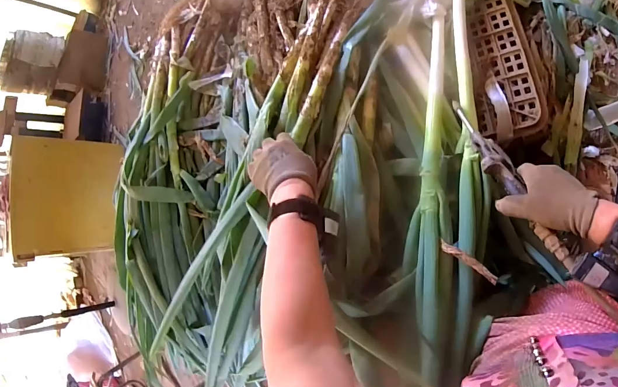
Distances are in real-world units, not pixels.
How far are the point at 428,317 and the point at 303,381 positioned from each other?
221mm

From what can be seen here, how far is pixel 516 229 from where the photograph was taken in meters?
0.509

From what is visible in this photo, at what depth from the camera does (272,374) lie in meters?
0.301

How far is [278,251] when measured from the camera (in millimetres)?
393

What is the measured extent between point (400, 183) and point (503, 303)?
274 mm

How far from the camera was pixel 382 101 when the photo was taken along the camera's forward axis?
633 mm

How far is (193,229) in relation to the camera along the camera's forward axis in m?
0.778

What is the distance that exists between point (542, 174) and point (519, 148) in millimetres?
400

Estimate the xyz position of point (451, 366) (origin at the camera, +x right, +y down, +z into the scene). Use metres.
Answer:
(0.168, 0.219, 0.388)

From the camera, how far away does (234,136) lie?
0.723 metres

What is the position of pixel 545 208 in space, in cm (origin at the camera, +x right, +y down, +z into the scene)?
(25.5, 1.4, 32.9)

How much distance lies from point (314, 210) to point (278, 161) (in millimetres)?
97

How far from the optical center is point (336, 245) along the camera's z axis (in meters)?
0.477

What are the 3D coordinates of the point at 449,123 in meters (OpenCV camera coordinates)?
(0.227, -0.119, 0.556)

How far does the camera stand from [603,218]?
0.276 metres

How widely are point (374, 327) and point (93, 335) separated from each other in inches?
114.10

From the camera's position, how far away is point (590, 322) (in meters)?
0.325
